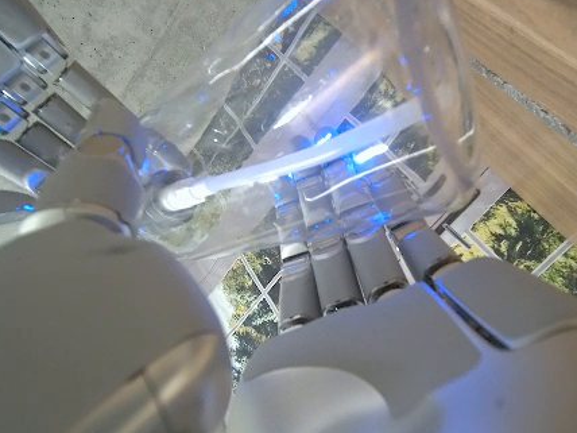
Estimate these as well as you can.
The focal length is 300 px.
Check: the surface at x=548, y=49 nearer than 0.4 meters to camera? Yes.
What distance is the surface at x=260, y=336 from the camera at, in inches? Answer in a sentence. The camera sees the surface at x=260, y=336 at a depth of 27.2 inches.
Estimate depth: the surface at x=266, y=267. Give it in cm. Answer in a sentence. From where the picture was taken, the surface at x=266, y=267 is about 71.4 centimeters away.
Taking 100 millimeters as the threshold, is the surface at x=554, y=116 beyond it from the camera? Yes.
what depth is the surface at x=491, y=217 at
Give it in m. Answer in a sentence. Along the camera's viewing axis, the surface at x=491, y=217 is 0.460 meters out.
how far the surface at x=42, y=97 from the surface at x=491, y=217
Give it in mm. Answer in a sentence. Between the surface at x=42, y=97 and the surface at x=491, y=217, the distance is 552 millimeters.
